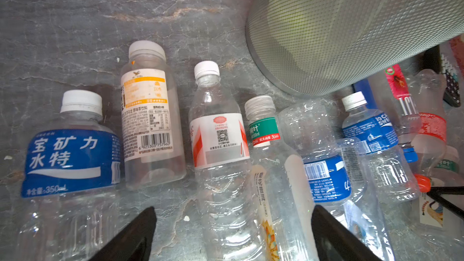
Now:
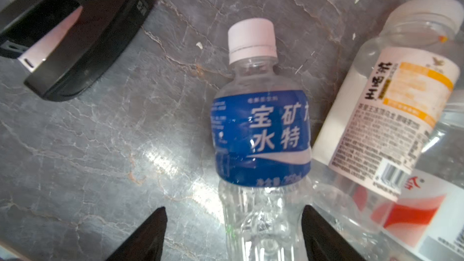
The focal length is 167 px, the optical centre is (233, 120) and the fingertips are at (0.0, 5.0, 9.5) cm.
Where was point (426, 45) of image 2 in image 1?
[129, 68]
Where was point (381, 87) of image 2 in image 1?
[123, 100]
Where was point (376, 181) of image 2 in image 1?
[140, 150]
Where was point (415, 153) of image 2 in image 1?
[155, 120]
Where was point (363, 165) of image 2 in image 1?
[131, 147]
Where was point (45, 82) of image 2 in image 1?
out of view
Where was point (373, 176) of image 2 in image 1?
[137, 148]
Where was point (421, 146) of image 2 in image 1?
[158, 114]
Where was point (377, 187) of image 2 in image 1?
[143, 153]
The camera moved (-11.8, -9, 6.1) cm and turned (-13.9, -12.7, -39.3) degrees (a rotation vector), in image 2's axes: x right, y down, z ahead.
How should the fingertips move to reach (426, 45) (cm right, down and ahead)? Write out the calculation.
Match in image 1: (129, 68)
Lens distortion: small
Without the rotation = (129, 68) rotated by (13.9, 12.7, 39.3) degrees = (232, -20)
Parallax in x = 232 - 426 = -194 px
Pixels from centre = 232 - 233 = -1 px
Depth = (focal length * move right - pixels from centre * move ahead) / parallax = (167 * (-11.8) - (-1) * 6.1) / (-194) = (-1970.6 - (-6.1)) / (-194) = -1964.5 / (-194) = 10.1 cm
Right of the camera ≈ 11.8 cm
Down from the camera ≈ -4.3 cm
From the fingertips = (right, down, depth) - fingertips = (11.8, -4.3, 10.1) - (0.0, 5.0, 9.5) = (11.8, -9.3, 0.6) cm
Between the fingers? no
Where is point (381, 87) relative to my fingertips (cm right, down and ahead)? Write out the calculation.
Match in image 1: (123, 100)
Lens distortion: small
Without the rotation = (123, 100) rotated by (13.9, 12.7, 39.3) degrees = (209, 9)
Parallax in x = 209 - 381 = -172 px
Pixels from centre = 209 - 233 = -24 px
Depth = (focal length * move right - pixels from centre * move ahead) / parallax = (167 * (-11.8) - (-24) * 6.1) / (-172) = (-1970.6 - (-146.4)) / (-172) = -1824.2 / (-172) = 10.6 cm
Right of the camera = (x - centre x) * depth / focal length = (381 - 233) * 10.6 / 167 = 9.4 cm
Down from the camera = (y - centre y) * depth / focal length = (87 - 120) * 10.6 / 167 = -2.1 cm
From the fingertips = (right, down, depth) - fingertips = (9.4, -2.1, 10.6) - (0.0, 5.0, 9.5) = (9.4, -7.1, 1.1) cm
Between the fingers? no
